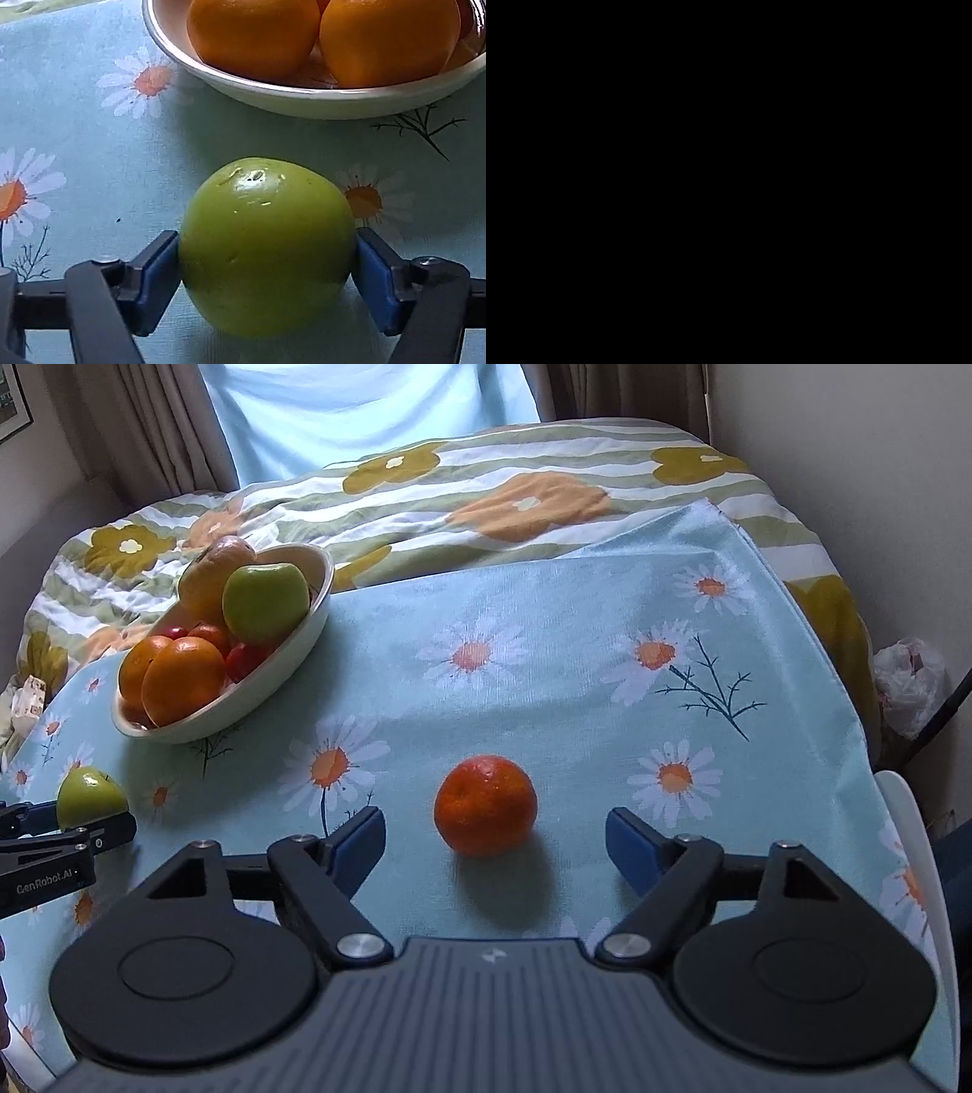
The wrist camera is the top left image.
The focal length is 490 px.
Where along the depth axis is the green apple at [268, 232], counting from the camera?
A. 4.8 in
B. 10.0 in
A
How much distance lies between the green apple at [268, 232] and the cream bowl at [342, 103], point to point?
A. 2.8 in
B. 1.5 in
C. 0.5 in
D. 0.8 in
A
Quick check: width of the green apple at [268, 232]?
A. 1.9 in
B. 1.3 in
A
